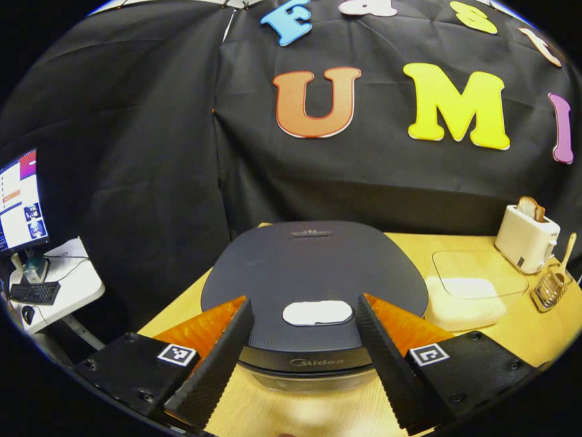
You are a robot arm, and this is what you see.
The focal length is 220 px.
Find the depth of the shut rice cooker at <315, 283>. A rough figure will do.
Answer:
19 cm
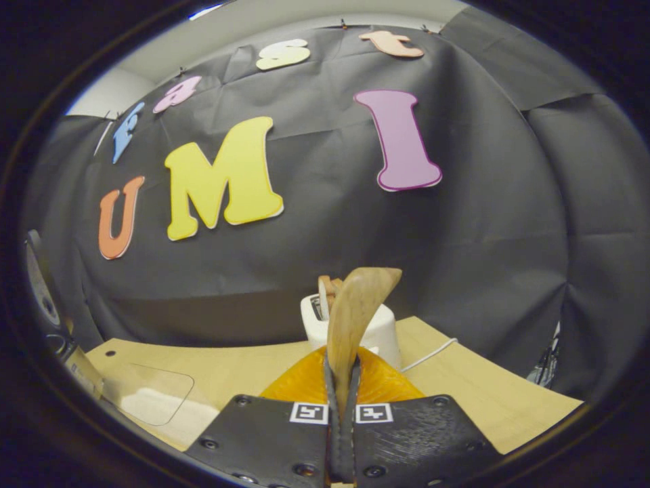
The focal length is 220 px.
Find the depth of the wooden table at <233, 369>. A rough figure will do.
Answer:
39 cm
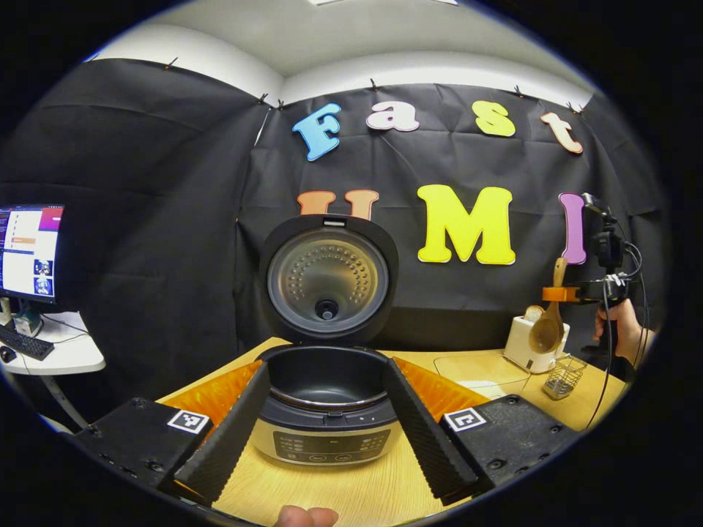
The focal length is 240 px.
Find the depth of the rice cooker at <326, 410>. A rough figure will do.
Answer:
18 cm
